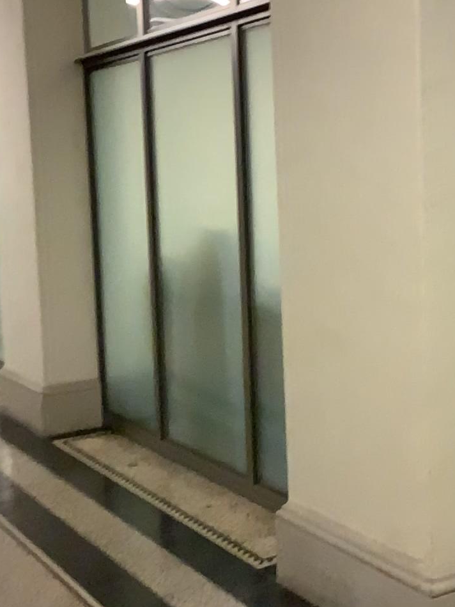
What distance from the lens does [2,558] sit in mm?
4146

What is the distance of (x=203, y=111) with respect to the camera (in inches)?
190

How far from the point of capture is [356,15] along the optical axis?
10.1ft

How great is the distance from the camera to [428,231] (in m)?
2.96

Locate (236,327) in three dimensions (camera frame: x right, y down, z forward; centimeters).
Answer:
(5, 11, 466)

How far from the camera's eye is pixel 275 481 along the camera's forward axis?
459cm

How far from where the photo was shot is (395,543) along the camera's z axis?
319 centimetres

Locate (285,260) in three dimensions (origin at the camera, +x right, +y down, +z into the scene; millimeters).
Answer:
(203, -152, 3581)

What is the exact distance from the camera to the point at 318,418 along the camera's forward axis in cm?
348

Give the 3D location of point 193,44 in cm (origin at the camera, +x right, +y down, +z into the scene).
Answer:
(-16, -124, 486)

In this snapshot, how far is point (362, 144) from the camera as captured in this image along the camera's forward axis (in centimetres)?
311

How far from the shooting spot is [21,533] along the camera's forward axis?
4.41 meters
